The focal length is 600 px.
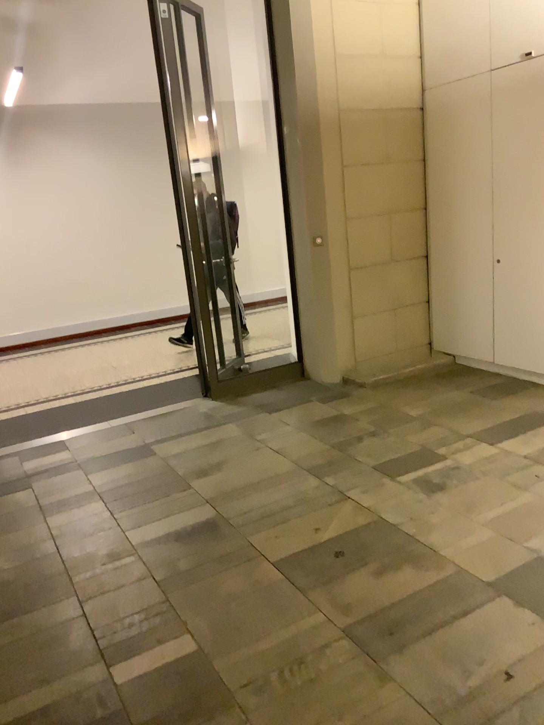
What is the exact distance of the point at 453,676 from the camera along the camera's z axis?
1891mm

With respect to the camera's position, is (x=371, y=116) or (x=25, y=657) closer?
(x=25, y=657)

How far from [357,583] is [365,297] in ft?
9.58

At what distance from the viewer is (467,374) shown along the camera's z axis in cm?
494

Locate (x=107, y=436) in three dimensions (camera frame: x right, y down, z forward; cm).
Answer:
(-117, 59, 432)

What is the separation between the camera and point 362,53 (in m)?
4.61

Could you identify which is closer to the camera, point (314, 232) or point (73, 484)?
point (73, 484)

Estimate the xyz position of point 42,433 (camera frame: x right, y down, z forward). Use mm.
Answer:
(-1695, 585, 4473)

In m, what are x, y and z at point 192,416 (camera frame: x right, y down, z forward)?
(-0.59, 0.47, 4.57)

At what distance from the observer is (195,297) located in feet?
15.5

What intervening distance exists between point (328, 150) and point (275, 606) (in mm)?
3416

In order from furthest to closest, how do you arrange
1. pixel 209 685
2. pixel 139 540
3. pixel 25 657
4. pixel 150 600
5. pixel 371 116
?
1. pixel 371 116
2. pixel 139 540
3. pixel 150 600
4. pixel 25 657
5. pixel 209 685

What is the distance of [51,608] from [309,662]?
110 centimetres

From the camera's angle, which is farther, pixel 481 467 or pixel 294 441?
pixel 294 441

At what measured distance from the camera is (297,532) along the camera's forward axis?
281 centimetres

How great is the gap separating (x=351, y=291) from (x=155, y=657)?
334 centimetres

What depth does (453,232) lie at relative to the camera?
485cm

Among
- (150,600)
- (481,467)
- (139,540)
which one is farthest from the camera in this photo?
(481,467)

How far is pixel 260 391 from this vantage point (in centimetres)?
494

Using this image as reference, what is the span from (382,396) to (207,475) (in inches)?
64.9

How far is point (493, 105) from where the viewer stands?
4.27 m

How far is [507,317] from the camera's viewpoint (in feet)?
14.9

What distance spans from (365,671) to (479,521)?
1047mm
